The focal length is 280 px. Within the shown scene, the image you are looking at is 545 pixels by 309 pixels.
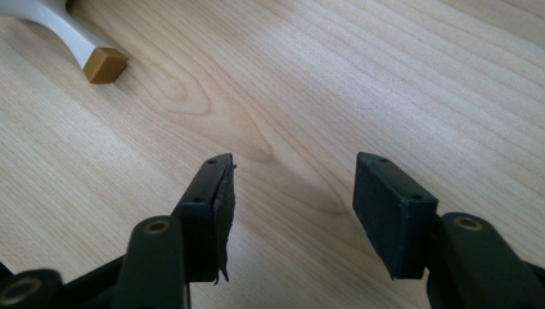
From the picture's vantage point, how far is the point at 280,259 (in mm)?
122

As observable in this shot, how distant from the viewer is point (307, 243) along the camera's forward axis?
0.122 metres

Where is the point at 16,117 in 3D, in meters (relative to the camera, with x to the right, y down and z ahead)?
(-0.129, -0.018, 0.140)

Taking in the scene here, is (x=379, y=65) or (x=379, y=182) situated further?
(x=379, y=65)

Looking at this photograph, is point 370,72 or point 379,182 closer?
point 379,182

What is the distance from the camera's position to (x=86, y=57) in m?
0.119

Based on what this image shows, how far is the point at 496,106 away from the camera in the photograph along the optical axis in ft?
0.389

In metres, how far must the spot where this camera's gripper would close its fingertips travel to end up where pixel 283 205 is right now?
0.020

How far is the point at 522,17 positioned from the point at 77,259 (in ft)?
0.748

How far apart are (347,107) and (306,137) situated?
0.023 metres

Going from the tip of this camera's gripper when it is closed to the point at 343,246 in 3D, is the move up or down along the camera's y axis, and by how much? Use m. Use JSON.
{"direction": "down", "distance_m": 0.033}

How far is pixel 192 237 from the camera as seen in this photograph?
7.0 cm

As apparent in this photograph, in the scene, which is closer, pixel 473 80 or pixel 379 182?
pixel 379 182

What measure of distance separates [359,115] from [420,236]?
6.6 cm

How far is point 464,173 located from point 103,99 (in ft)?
0.554

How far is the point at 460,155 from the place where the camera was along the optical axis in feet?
0.389

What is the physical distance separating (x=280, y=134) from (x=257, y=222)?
0.133 feet

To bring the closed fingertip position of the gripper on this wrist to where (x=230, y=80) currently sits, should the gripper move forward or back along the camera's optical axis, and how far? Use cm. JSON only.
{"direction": "forward", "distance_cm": 1.8}

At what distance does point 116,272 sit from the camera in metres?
0.064

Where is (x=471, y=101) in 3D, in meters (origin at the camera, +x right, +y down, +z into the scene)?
(0.086, -0.023, 0.120)

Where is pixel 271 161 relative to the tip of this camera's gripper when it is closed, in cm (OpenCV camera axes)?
(-0.9, -0.3, 1.4)

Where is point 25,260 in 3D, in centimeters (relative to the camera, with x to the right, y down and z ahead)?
(-11.9, 5.1, 13.3)

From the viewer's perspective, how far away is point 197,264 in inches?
2.81

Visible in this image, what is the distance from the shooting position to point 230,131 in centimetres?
12.9
